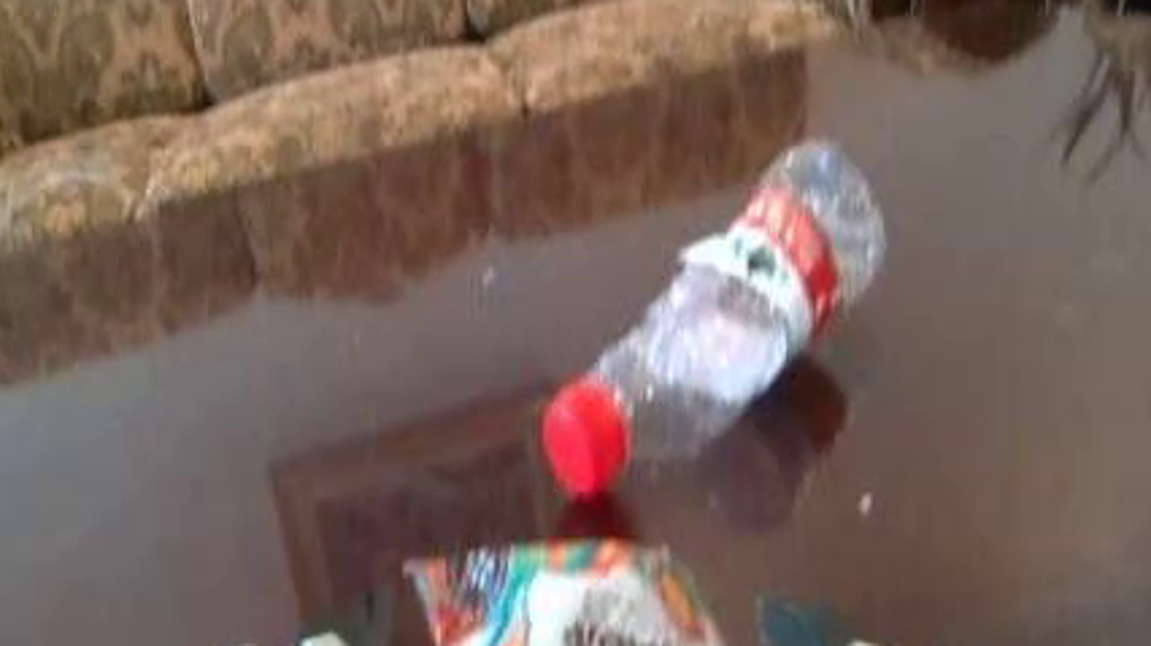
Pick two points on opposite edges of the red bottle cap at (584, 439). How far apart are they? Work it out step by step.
Actual size: about 3.3 cm
Edge pixels: (544, 439), (628, 439)
Size in the image = 628 - 544 = 84 px
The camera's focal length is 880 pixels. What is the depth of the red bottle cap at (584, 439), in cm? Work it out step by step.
Depth = focal length * actual size / size in the image = 880 * 3.3 / 84 = 34.6 cm
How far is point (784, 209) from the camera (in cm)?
37.7
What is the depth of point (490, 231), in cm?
63.6
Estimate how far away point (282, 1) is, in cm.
166.7
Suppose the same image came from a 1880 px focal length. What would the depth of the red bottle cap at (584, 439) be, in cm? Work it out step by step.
Depth = focal length * actual size / size in the image = 1880 * 3.3 / 84 = 73.9 cm
